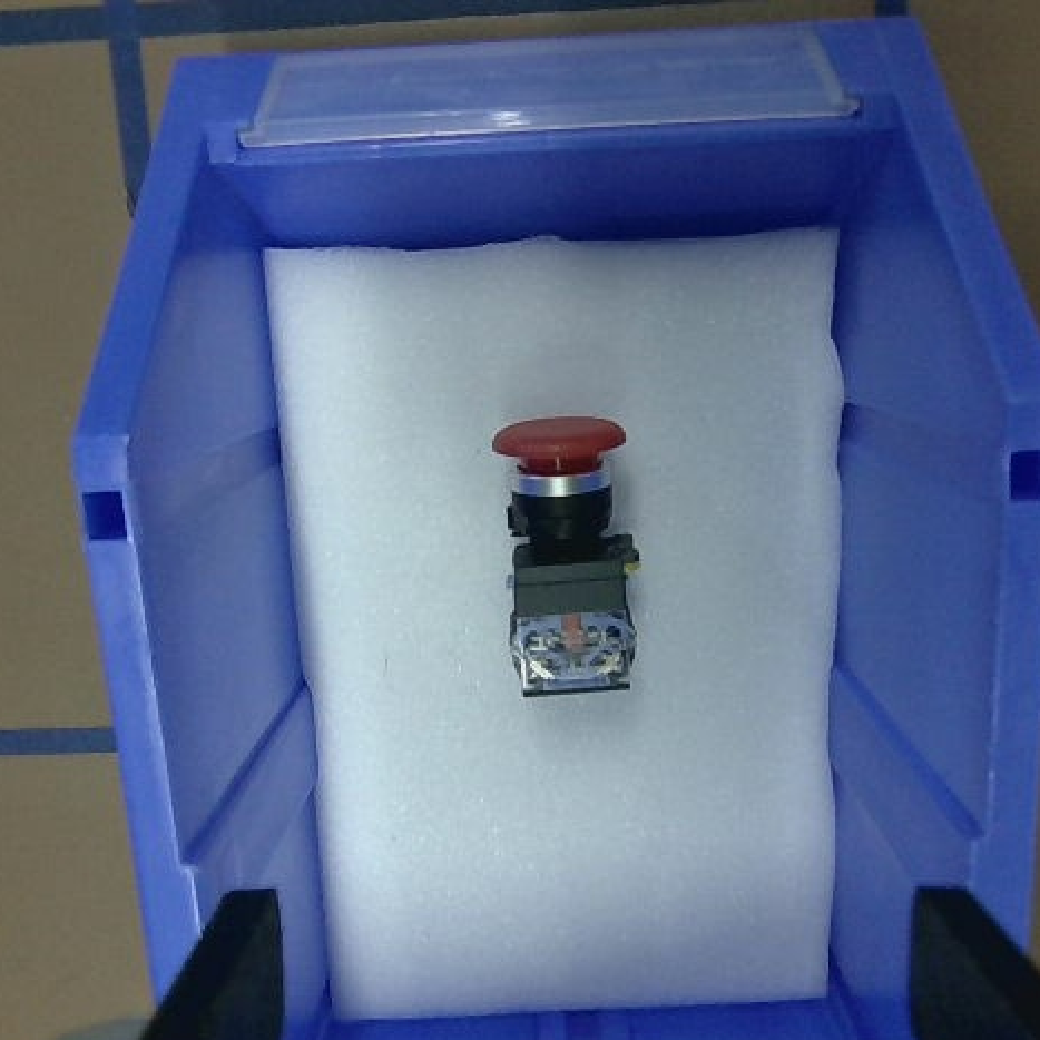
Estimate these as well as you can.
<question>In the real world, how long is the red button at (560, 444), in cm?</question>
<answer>I'd say 3.4 cm.</answer>
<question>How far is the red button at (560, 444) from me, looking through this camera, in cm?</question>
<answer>I'd estimate 28.3 cm.</answer>
